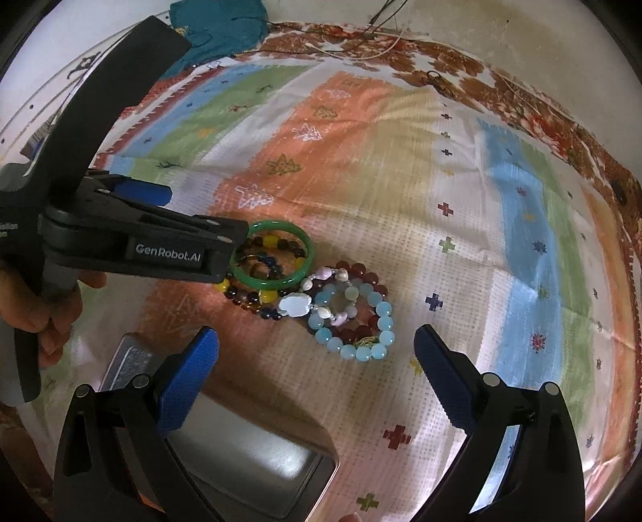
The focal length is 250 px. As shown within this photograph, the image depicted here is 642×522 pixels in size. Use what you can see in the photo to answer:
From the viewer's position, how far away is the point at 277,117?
1.019 feet

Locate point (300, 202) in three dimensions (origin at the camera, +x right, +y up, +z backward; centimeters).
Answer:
(-1.9, 5.8, -23.2)

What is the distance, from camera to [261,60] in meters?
0.46

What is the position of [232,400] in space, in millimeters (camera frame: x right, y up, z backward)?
(-47, -74, -112)

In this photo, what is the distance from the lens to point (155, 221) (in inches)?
3.16

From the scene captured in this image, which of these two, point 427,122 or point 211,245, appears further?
point 427,122

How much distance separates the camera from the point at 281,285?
18.1cm

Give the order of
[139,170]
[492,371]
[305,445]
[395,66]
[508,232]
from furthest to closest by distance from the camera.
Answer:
1. [395,66]
2. [139,170]
3. [508,232]
4. [492,371]
5. [305,445]

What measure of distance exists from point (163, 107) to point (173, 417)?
1.857ft

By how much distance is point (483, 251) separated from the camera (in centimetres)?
20.5

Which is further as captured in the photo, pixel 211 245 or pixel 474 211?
pixel 474 211

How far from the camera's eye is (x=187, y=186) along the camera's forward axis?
0.23 m

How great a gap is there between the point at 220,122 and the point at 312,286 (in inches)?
11.63

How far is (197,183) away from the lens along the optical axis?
9.20 inches

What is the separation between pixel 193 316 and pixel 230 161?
7.40 inches

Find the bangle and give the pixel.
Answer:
(276,232)

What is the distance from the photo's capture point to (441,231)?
0.21m

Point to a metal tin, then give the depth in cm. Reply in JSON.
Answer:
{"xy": [248, 453], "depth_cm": 13.2}

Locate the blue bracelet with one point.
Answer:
(352, 321)

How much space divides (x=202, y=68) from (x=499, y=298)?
0.79 metres
